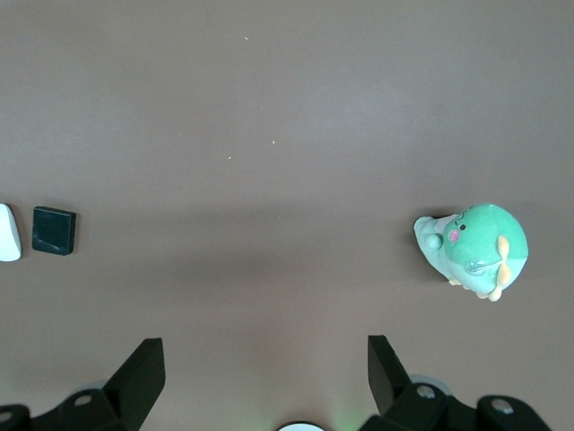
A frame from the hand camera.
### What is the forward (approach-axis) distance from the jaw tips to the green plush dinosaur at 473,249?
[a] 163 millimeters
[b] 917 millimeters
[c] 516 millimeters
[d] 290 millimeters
[d] 290 millimeters

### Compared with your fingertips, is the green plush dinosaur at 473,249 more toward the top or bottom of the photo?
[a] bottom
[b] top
[b] top

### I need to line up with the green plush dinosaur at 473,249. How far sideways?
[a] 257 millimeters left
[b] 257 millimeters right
[b] 257 millimeters right

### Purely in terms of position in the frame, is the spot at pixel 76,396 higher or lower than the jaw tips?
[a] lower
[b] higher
[a] lower

